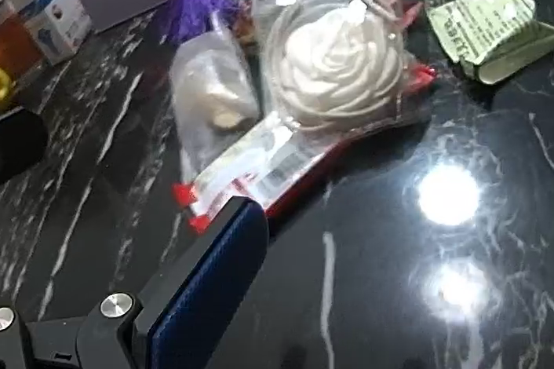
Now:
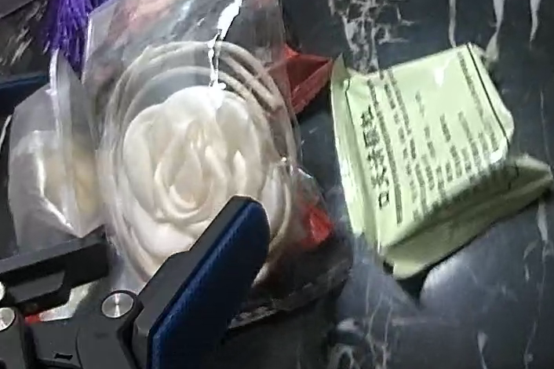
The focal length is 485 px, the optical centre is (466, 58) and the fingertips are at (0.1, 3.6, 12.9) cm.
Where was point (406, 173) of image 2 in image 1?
[477, 39]
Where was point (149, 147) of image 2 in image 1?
[310, 40]
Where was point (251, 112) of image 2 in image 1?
[379, 20]
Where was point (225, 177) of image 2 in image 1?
[363, 52]
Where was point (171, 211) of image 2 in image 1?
[324, 69]
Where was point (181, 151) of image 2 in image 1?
[335, 38]
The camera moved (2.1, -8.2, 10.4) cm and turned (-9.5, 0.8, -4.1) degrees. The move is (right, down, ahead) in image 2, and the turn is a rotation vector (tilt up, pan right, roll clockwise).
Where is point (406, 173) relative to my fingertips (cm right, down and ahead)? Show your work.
In image 1: (477, 39)
Lens distortion: small
Corrected for the turn = (477, 39) rotated by (9.5, -0.8, 4.1) degrees = (475, -42)
Shift in y = -42 - 173 = -215 px
Pixels from centre = -42 - 58 = -100 px
Depth = (focal length × move down - pixels from centre × move ahead) / shift = (485 × (-8.2) - (-100) × 10.4) / (-215) = (-3977 - (-1040)) / (-215) = -2937 / (-215) = 13.7 cm
Right of the camera ≈ -1.7 cm
Down from the camera ≈ 3.4 cm
From the fingertips = (right, down, depth) - fingertips = (-1.7, 3.4, 13.7) - (0.1, 3.6, 12.9) = (-1.8, -0.2, 0.8) cm
Is that point where the fingertips would close? maybe
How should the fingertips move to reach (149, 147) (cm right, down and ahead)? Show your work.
In image 1: (310, 40)
Lens distortion: too large to triangulate
Depth by eye ≈ 12.2 cm
Right of the camera ≈ -9.6 cm
Down from the camera ≈ 2.7 cm
From the fingertips = (right, down, depth) - fingertips = (-9.6, 2.7, 12.2) - (0.1, 3.6, 12.9) = (-9.7, -0.9, -0.7) cm
Is that point where the fingertips would close? no
